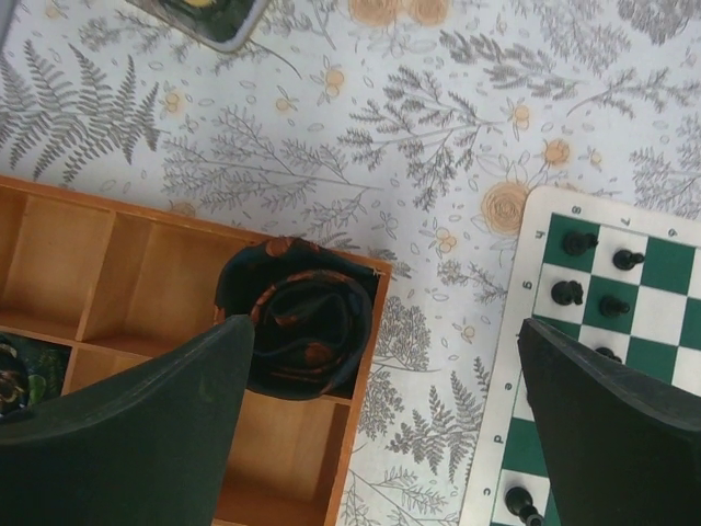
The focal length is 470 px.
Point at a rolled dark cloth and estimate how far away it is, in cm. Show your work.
Pixel: (300, 318)
Edge pixels: (276, 397), (307, 241)
Apparent span = √((307 - 276)² + (397 - 241)²) = 159 px
Physical span ≈ 8.7 cm
Distance from the camera = focal length · physical span / apparent span = 470 · 8.7 / 159 = 25.7 cm
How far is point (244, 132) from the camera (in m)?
0.335
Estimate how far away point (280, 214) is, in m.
0.334
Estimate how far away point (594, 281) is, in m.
0.339
